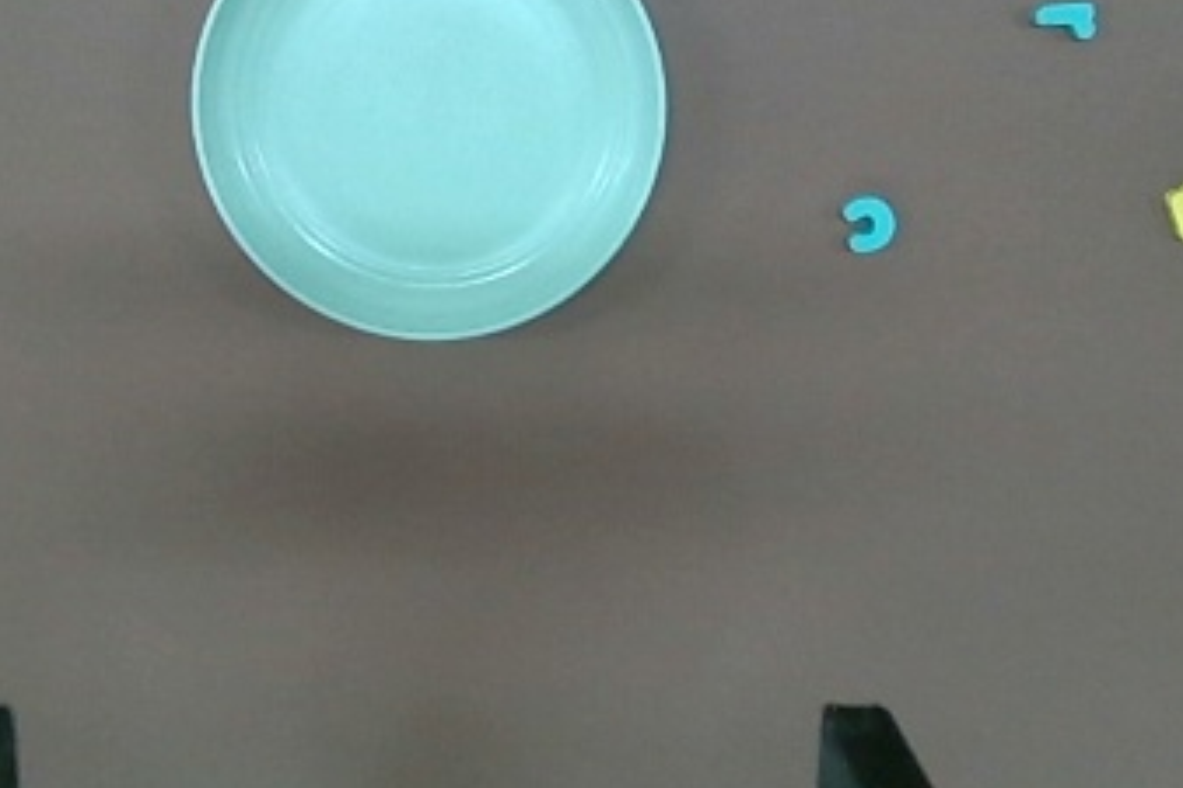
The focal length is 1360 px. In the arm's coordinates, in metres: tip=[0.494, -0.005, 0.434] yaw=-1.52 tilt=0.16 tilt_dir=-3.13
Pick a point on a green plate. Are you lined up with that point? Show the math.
Green plate: pixel (432, 92)
Spot straight below the gripper: (489, 119)
Offset right in the picture ≈ -0.024 m
Offset up in the picture ≈ 0.011 m
Picture right, in the arm's axes = (cos(yaw), sin(yaw)) = (cos(-1.52), sin(-1.52)) = (0.051, -0.999)
Picture up, in the arm's axes = (-sin(yaw), cos(yaw)) = (0.999, 0.051)
Move = offset right * picture right + offset up * picture up = -0.024 * (0.051, -0.999) + 0.011 * (0.999, 0.051) = (0.010, 0.025) m
New position = tip + move = (0.494, -0.005) + (0.010, 0.025) = (0.504, 0.020) m
Length of the move = sqrt(0.010^2 + 0.025^2) = 0.027 m
Lined up (within 0.02 m)? 0.027 >= 0.02, so no
